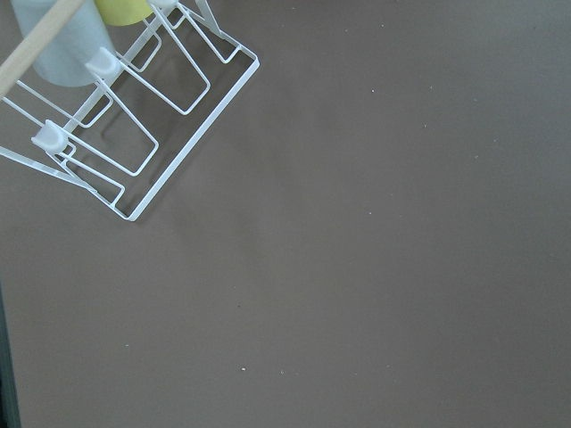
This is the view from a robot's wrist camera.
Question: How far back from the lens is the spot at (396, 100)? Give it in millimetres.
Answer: Roughly 441 millimetres.

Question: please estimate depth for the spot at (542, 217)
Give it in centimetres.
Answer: Maybe 40.6 centimetres.

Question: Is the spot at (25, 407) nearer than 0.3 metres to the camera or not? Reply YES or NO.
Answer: NO

